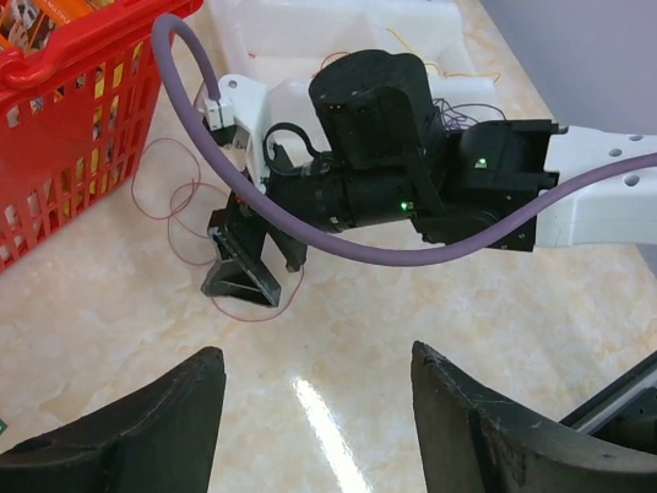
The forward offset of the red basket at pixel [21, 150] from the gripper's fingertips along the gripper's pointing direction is 176 millimeters.
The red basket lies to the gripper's left.
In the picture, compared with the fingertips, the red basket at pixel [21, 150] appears higher.
